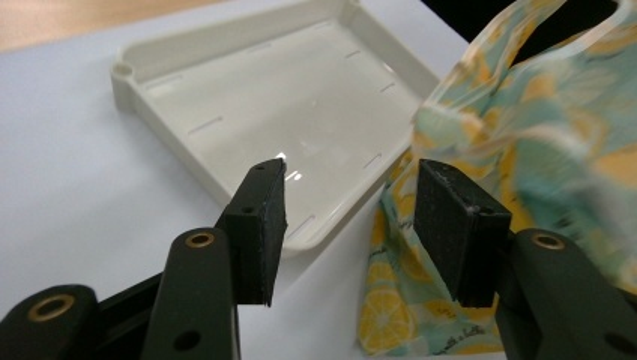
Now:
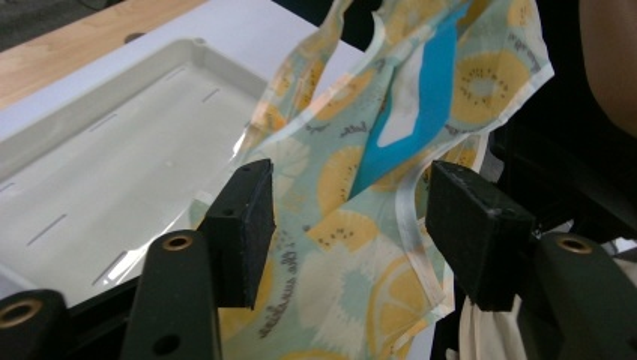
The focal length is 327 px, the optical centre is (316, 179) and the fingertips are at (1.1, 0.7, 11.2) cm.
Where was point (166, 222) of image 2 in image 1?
[306, 153]
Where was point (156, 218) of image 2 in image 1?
[298, 146]
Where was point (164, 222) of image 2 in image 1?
[304, 152]
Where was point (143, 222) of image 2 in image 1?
[285, 147]
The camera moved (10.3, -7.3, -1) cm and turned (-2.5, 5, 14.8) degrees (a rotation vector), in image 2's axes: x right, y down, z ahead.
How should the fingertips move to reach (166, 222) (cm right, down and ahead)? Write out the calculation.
Match in image 1: (306, 153)
Lens distortion: small
Corrected for the turn = (306, 153) rotated by (2.5, -5, -14.8) degrees = (269, 146)
Disparity in x = 269 - 166 = 103 px
Pixels from centre = 269 - 316 = -47 px
Depth = (focal length * move right - pixels from centre * move ahead) / disparity = (327 * 10.3 - (-47) * (-1)) / 103 = (3368.1 - 47) / 103 = 3321.1 / 103 = 32.2 cm
Right of the camera: about -15.0 cm
Down from the camera: about 4.3 cm
From the fingertips = (right, down, depth) - fingertips = (-15.0, 4.3, 32.2) - (1.1, 0.7, 11.2) = (-16.1, 3.6, 21.0) cm
Between the fingers? no
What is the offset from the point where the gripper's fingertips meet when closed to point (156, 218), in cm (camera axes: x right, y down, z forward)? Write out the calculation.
Match in image 1: (298, 146)
Lens distortion: small
Corrected for the turn = (298, 146) rotated by (2.5, -5, -14.8) degrees = (259, 141)
Disparity in x = 259 - 156 = 103 px
Pixels from centre = 259 - 316 = -57 px
Depth = (focal length * move right - pixels from centre * move ahead) / disparity = (327 * 10.3 - (-57) * (-1)) / 103 = (3368.1 - 57) / 103 = 3311.1 / 103 = 32.1 cm
Right of the camera = (x - centre x) * depth / focal length = (156 - 316) * 32.1 / 327 = -15.7 cm
Down from the camera = (y - centre y) * depth / focal length = (218 - 179) * 32.1 / 327 = 3.8 cm
From the fingertips = (right, down, depth) - fingertips = (-15.7, 3.8, 32.1) - (1.1, 0.7, 11.2) = (-16.8, 3.1, 20.9) cm
Between the fingers? no
